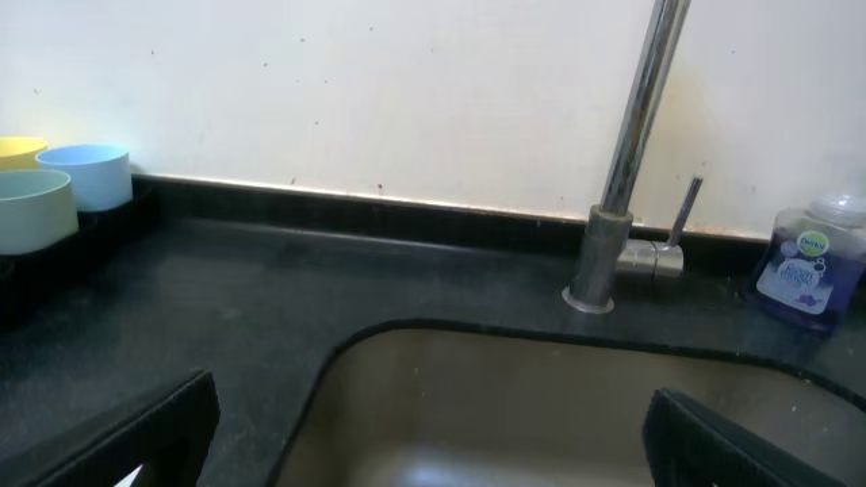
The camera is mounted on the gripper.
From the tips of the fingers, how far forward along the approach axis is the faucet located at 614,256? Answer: Around 10.3 in.
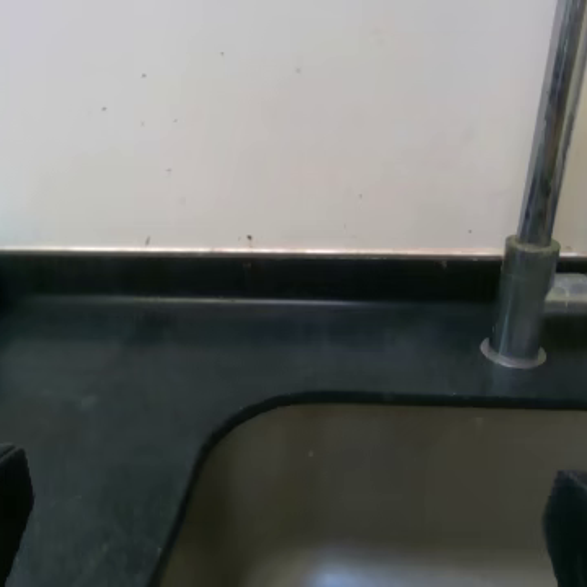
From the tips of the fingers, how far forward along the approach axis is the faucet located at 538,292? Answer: Around 10.2 in.
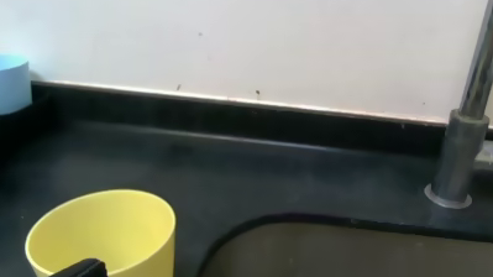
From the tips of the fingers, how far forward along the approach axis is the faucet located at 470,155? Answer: Around 10.3 in.
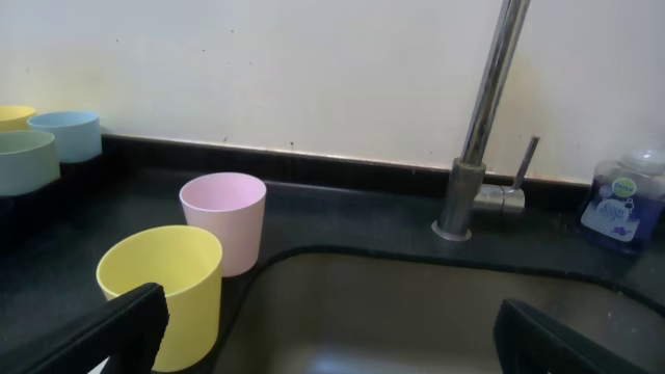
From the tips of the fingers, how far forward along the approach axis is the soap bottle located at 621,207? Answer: Around 10.2 in.
